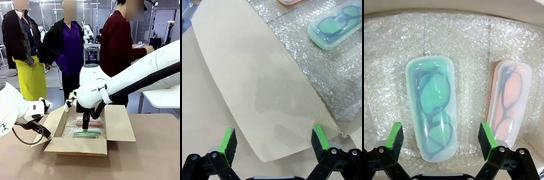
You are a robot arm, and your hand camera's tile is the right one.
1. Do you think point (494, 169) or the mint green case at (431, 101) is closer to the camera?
Point (494, 169).
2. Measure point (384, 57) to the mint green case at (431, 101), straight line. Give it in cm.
8.5 cm.
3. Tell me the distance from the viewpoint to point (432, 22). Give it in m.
0.155 m.
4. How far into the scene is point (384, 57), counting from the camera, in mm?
155 mm.
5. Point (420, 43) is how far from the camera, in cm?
16.2 cm.
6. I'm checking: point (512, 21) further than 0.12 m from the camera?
Yes.
